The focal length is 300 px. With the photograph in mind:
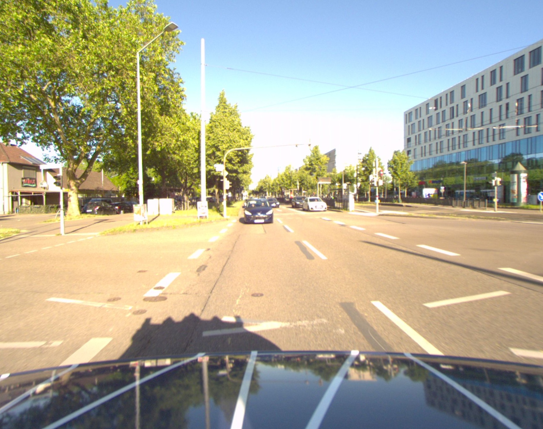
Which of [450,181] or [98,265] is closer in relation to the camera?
[98,265]

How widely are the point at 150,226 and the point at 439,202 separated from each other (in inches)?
1238

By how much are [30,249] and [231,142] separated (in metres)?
19.2

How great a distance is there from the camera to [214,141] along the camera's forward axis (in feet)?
98.7

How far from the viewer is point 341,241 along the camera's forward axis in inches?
424

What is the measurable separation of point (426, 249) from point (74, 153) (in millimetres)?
27079

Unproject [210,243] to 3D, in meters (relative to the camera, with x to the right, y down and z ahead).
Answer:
(-2.31, 1.07, 11.00)

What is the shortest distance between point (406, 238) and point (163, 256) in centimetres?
845

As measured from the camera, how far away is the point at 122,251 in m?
9.67

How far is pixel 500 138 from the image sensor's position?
2188 inches

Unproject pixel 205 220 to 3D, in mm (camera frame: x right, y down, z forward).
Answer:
(-4328, 376, 19021)

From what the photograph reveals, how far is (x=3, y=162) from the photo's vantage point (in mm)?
34926

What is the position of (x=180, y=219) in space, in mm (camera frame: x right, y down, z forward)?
(-6252, 347, 20079)

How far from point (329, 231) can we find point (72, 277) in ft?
32.9

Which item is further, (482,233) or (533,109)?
(533,109)

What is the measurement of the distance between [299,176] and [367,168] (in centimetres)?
1218

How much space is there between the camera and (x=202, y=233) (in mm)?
14263

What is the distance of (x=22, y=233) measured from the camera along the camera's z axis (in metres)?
15.3

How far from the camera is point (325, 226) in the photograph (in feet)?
51.9

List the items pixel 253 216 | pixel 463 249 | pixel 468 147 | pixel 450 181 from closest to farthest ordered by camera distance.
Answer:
pixel 463 249 → pixel 253 216 → pixel 468 147 → pixel 450 181

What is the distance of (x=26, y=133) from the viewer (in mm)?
21460

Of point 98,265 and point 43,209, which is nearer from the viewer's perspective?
point 98,265

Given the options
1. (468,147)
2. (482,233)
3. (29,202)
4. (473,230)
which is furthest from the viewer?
(468,147)
